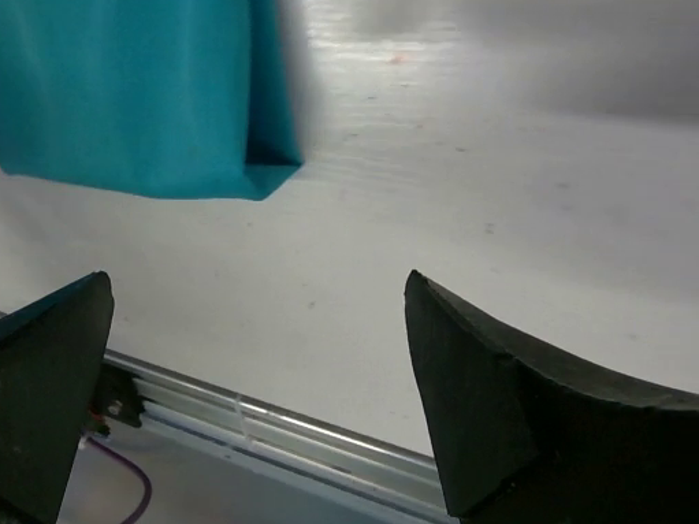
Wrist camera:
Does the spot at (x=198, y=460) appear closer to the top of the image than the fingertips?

No

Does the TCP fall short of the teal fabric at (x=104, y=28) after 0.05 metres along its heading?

Yes

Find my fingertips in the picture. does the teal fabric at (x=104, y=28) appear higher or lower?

Higher

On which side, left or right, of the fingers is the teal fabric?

Left

